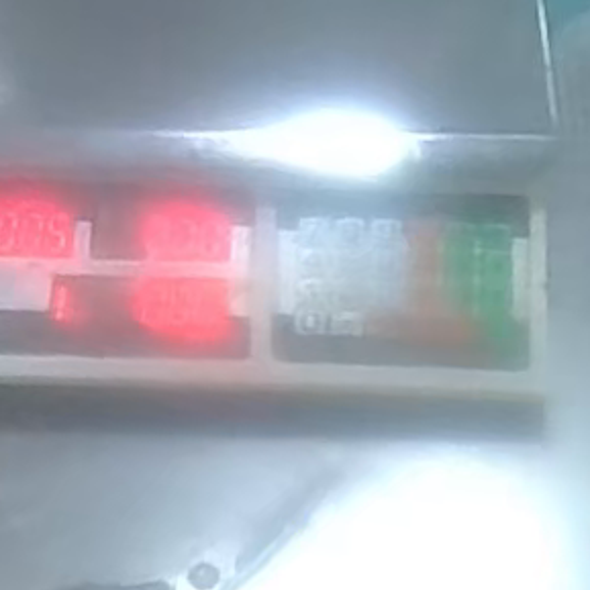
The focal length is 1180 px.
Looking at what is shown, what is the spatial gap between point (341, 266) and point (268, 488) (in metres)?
0.11

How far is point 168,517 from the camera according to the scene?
1.824 feet

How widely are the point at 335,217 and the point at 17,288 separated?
158 millimetres

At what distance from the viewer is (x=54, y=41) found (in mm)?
608

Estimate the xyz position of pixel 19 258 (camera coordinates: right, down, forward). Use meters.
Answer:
(-0.134, -0.017, 0.584)

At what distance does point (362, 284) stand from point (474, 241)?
0.191 ft

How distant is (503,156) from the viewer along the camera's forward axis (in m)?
0.57

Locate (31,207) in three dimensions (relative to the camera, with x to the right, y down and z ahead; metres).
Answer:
(-0.129, -0.043, 0.589)

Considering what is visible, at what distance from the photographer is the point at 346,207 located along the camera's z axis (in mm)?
576

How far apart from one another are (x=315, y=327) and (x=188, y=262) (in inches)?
2.75

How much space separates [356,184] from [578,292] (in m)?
0.14

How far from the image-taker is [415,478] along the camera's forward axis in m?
0.57

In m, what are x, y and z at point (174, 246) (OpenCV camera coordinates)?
(-0.058, -0.024, 0.581)

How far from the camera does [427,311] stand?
57.1cm

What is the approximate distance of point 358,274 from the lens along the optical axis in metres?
0.57

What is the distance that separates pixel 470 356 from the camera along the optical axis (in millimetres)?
573

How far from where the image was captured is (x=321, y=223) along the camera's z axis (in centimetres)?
57.6

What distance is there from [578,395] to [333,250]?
0.14 metres
